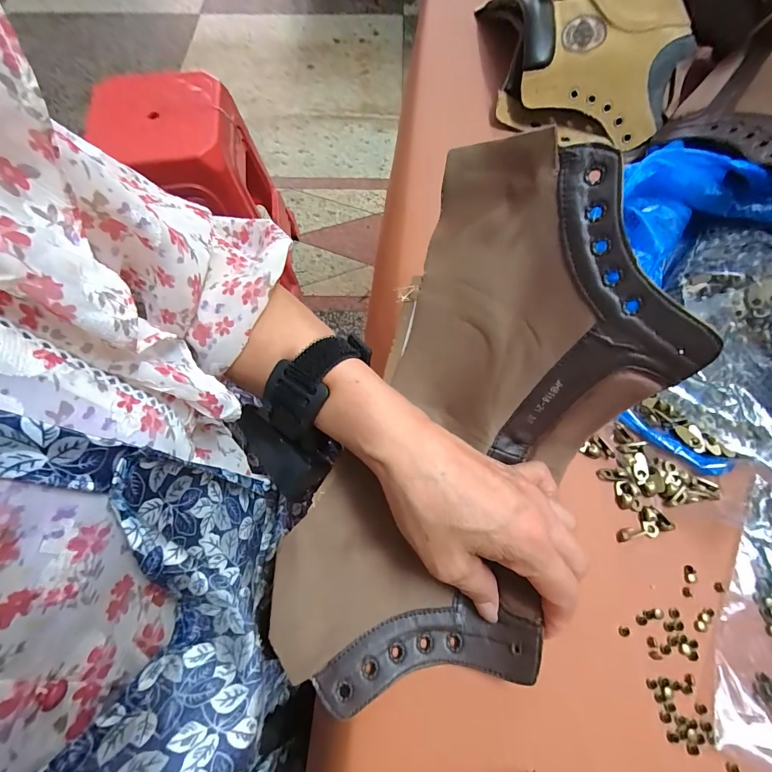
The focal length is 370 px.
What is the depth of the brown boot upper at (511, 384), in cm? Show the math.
Endpoints: (596, 142), (347, 718)
Physical size ≈ 36.8 cm
Size in pixels = sqrt((596 - 347)^2 + (718 - 142)^2) = 628 px
Depth = focal length * physical size / size in pixels = 370 * 36.8 / 628 = 21.7 cm
